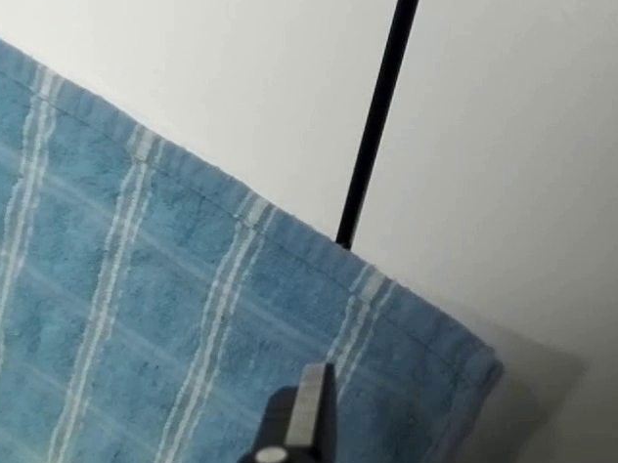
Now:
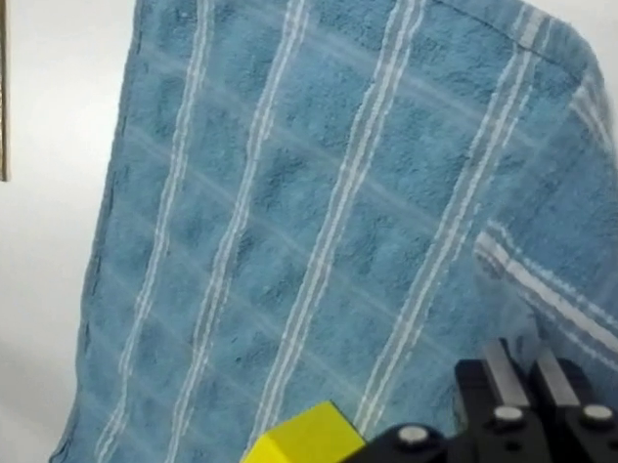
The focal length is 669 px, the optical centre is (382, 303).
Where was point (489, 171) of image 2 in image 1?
[124, 263]
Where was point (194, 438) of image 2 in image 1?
out of view
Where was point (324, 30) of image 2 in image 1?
out of view
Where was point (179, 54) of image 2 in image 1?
out of view
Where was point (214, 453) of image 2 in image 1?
out of view
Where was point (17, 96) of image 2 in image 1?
out of view
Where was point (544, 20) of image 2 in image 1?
[151, 137]
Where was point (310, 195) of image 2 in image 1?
out of view
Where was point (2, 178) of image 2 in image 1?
out of view
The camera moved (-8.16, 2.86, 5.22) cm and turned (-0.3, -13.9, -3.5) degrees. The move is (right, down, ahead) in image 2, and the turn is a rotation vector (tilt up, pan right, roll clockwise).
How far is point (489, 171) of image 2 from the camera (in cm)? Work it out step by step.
Same point in image 1: (124, 263)
Lens distortion: small
Corrected for the turn = (124, 263) rotated by (0.3, 13.9, 3.5) degrees = (300, 252)
Shift in x = 300 - 489 = -189 px
Pixels from centre = 300 - 382 = -82 px
Depth = (focal length * move right - pixels from centre * move ahead) / shift = (669 * (-8.16) - (-82) * 5.22) / (-189) = (-5459.04 - (-428.04)) / (-189) = -5031 / (-189) = 26.6 cm
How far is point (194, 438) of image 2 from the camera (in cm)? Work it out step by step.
Same point in image 1: out of view, so can't triangulate
Depth: about 42.0 cm
